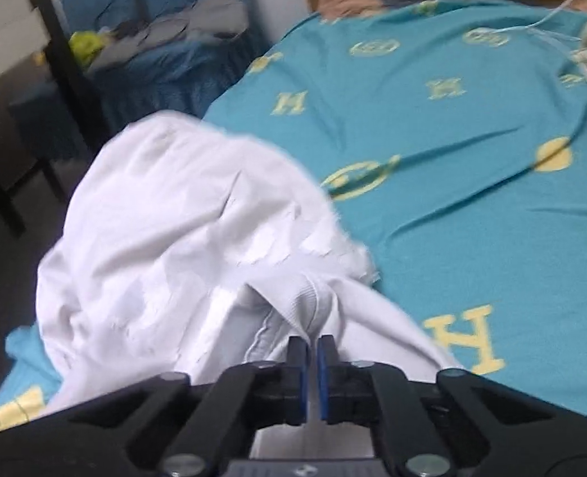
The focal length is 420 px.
**Question:** quick check: point (100, 0) or point (5, 61) closer to cam?
**Answer:** Point (5, 61)

**Question:** For point (344, 403) and point (545, 237), whose distance to the camera is larger?
**Answer:** Point (545, 237)

**Question:** How far apart are point (545, 237) and point (5, 61) in real space, point to point?
**Answer:** Approximately 793 mm

**Question:** Which one is less deep in the scene, point (326, 21) or point (151, 241)?
**Answer:** Point (151, 241)

**Question:** Looking at this photo, what's the depth of point (432, 247)?
**Answer:** Approximately 283 mm

